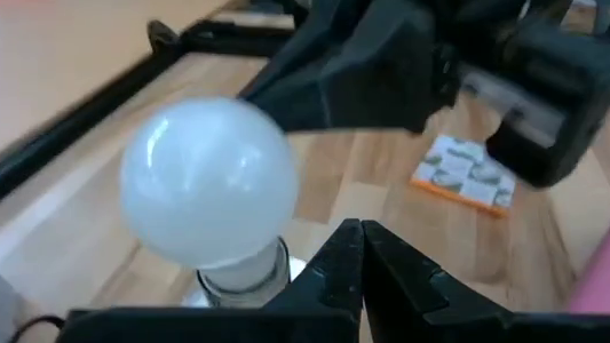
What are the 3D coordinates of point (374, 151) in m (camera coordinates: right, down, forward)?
(0.065, -0.019, 0.344)

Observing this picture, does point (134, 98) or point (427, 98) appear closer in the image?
point (427, 98)

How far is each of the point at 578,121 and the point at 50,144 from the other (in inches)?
16.11

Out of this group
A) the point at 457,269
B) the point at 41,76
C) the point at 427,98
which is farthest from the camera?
the point at 41,76

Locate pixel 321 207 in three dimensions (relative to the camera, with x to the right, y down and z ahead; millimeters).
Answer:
(13, 28, 292)

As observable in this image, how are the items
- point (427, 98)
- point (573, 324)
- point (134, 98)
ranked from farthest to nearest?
point (134, 98) > point (427, 98) > point (573, 324)

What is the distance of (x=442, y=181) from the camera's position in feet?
0.982

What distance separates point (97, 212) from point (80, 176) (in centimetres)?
5.7

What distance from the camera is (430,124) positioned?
1.222 feet

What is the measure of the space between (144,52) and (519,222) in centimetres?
54.5

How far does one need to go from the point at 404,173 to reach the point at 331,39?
0.606ft

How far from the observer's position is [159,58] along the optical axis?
19.82 inches

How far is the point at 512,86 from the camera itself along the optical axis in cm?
12.7

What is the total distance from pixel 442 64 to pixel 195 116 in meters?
0.095

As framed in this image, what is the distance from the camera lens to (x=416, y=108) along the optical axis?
15.6cm

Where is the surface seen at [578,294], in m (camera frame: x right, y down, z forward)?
(0.114, 0.051, 0.149)

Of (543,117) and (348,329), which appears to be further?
(543,117)

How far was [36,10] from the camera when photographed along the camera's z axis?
2.512ft

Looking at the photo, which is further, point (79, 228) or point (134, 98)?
point (134, 98)

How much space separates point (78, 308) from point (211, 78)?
0.318 m

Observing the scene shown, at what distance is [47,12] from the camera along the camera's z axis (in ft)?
2.478

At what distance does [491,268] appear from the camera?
241 mm

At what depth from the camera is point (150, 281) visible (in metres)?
0.246
